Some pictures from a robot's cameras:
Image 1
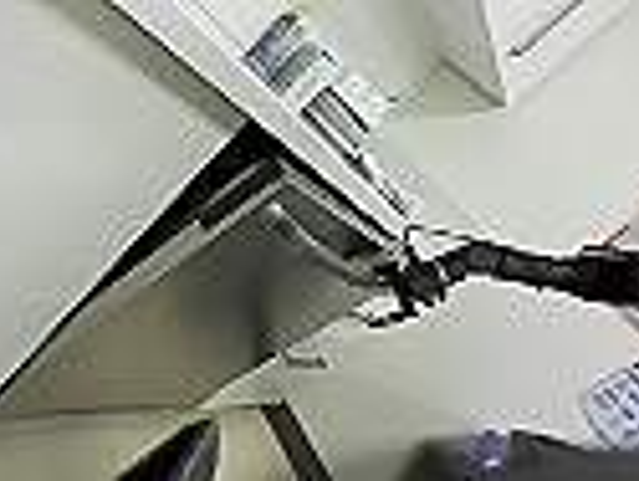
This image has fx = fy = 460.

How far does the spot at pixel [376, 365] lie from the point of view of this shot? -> It's 1.68 meters away.
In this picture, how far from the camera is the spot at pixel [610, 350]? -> The spot at pixel [610, 350] sits about 1.39 meters away.
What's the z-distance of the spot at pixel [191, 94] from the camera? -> Approximately 0.54 meters.
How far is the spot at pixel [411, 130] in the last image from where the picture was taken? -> About 1.77 meters.
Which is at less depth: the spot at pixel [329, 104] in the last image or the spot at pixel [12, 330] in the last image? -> The spot at pixel [12, 330] in the last image is the nearer one.
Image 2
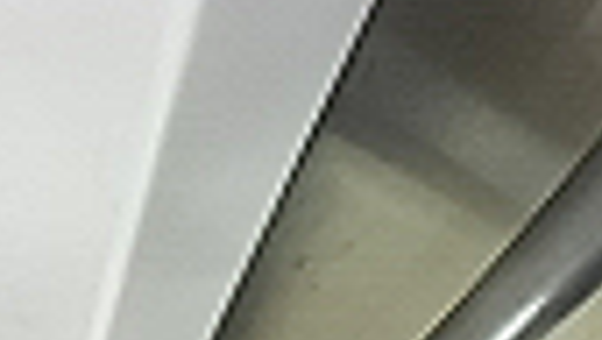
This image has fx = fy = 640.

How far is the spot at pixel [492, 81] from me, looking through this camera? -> It's 0.15 meters away.
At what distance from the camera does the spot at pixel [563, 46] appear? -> 0.15 meters, roughly.
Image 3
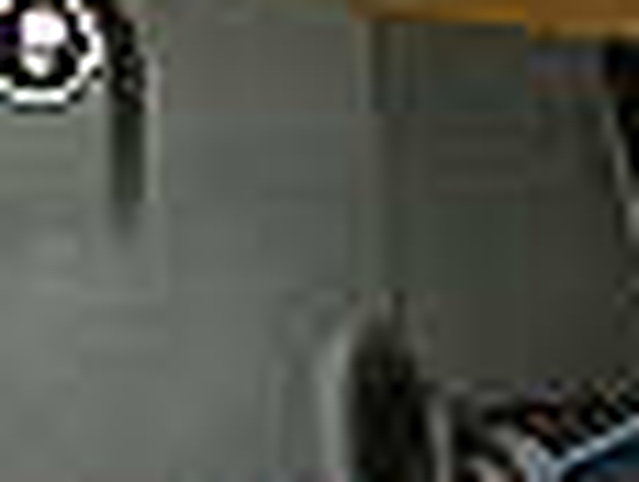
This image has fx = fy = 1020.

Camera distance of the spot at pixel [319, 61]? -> The depth is 0.54 meters.
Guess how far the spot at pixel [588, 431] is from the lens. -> 0.51 meters, roughly.
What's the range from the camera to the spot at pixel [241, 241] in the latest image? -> Depth: 0.50 meters.
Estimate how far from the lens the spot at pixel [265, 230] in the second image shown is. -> It's about 0.15 meters away.
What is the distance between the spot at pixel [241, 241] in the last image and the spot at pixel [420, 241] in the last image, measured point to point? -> About 0.11 meters, straight-line.
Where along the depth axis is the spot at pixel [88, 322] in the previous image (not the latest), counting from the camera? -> It's 0.17 meters away.
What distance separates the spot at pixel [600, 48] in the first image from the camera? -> Depth: 1.55 meters.
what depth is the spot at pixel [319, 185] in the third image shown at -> It's 0.52 meters away.
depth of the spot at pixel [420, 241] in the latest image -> Around 0.56 meters.
